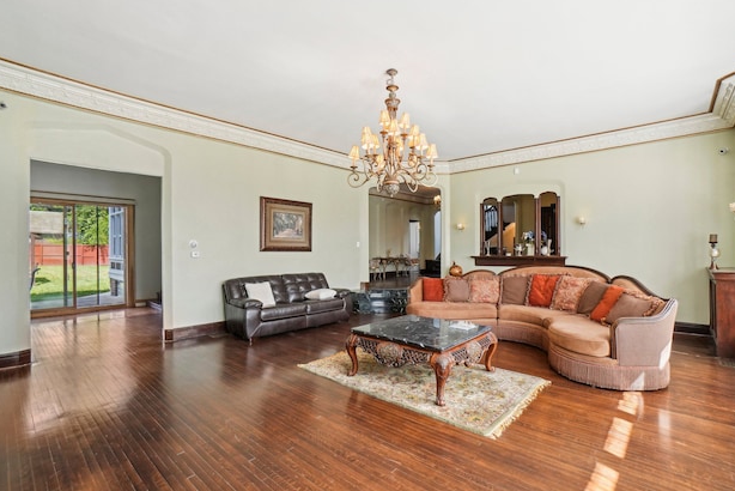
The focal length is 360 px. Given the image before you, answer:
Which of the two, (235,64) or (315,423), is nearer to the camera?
(315,423)

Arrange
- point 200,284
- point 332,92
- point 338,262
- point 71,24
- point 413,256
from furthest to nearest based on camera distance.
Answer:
point 413,256 → point 338,262 → point 200,284 → point 332,92 → point 71,24

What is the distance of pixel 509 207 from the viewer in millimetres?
7458

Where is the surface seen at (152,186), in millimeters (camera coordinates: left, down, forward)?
(5034, -1387, 8435)

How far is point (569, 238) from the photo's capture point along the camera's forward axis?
661cm

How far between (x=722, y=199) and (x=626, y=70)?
2.88 m

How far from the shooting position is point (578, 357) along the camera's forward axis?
3587 mm

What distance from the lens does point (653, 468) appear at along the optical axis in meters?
2.15

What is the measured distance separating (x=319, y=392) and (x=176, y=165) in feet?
13.2

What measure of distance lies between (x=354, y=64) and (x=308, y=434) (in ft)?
11.6

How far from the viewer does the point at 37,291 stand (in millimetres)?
7370

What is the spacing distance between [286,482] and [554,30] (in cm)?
415

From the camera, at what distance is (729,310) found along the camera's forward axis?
13.7ft

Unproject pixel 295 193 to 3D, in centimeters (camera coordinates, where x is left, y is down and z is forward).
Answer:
(138, -99, 686)

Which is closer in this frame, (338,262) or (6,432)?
(6,432)

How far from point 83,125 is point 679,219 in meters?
8.58

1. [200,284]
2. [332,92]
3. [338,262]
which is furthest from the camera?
[338,262]

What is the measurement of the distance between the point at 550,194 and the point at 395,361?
522cm

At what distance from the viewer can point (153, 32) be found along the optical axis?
11.0ft

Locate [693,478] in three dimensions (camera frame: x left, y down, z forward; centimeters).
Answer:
(-188, 134, 205)

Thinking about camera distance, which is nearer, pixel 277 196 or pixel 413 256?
pixel 277 196

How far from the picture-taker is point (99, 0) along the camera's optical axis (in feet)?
9.56

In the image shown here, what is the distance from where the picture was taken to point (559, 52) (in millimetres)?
3649
